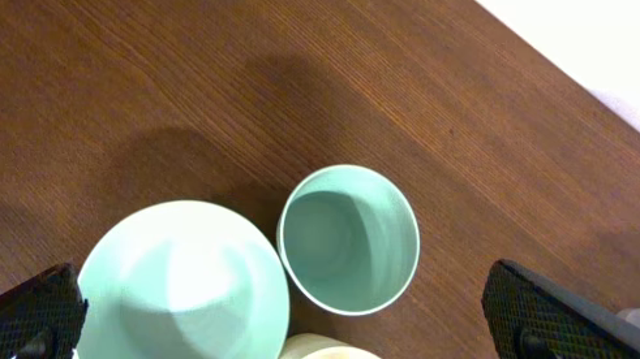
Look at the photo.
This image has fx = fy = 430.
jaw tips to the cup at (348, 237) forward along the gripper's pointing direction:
17.2 cm
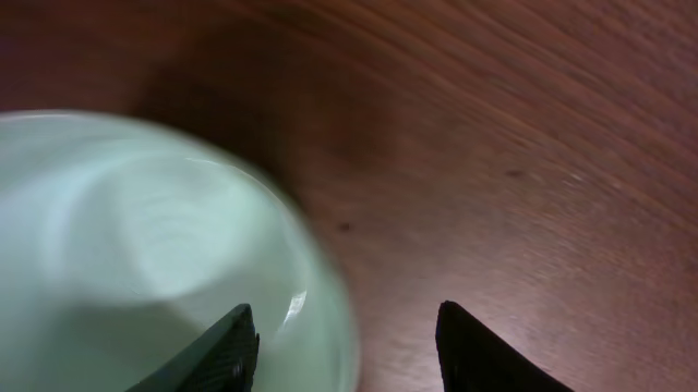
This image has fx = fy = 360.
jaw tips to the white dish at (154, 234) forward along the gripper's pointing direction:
3.8 cm
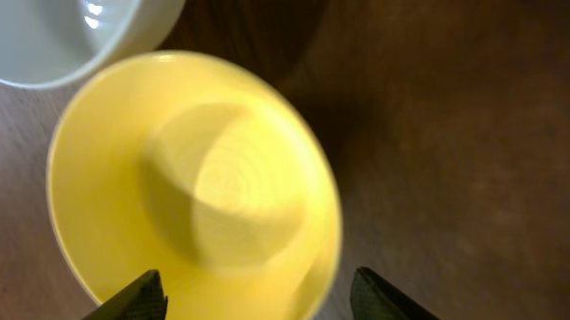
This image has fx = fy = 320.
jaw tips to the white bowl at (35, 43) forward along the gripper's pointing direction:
9.2 cm
